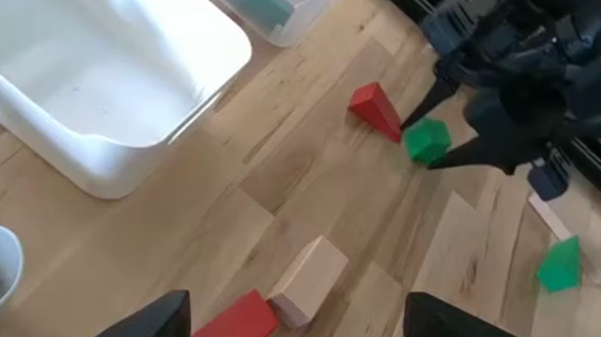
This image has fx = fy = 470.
[request] Give me a length estimate for the wood block seen at (312, 273).
[reply] 6.5 centimetres
[request] Tell me the width of the wood block seen at (312, 273) in the real world.
[reply] 3.3 centimetres
[request] Which is the more faraway one, the green cube seen at (559, 272) or the wood block seen at (312, 273)?
[reply] the green cube
[request] Report the depth value at the red block seen at (245, 324).
[reply] 31.4 centimetres
[request] How far would I have to move to get from the wood block seen at (312, 273) to the green cube seen at (559, 272) in a straight line?
[reply] 30.3 centimetres
